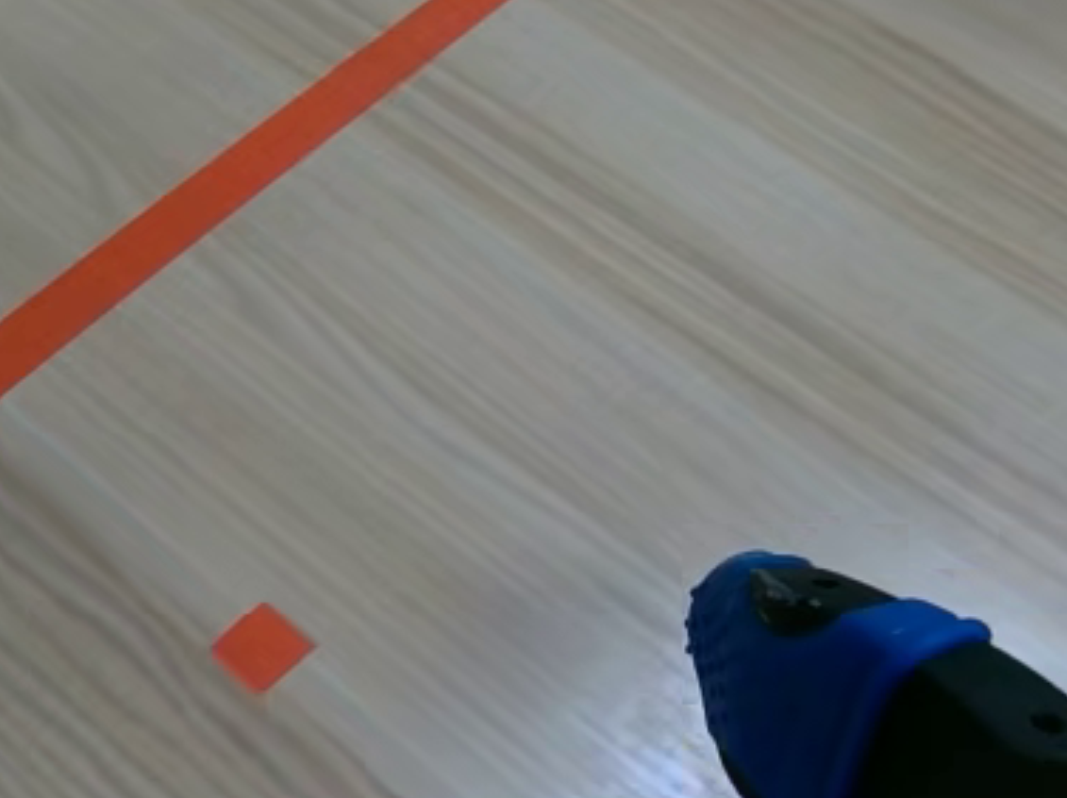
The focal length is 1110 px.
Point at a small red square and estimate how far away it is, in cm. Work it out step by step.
Position in the image: (261, 646)
Edge pixels: (234, 675), (288, 621)
Apparent span = sqrt((288 - 234)^2 + (675 - 621)^2) = 76 px
Actual span ≈ 2.0 cm
Distance = focal length * actual span / apparent span = 1110 * 2.0 / 76 = 29.2 cm
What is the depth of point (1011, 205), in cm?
36.3
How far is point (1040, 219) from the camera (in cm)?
36.1
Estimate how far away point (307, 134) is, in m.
0.36
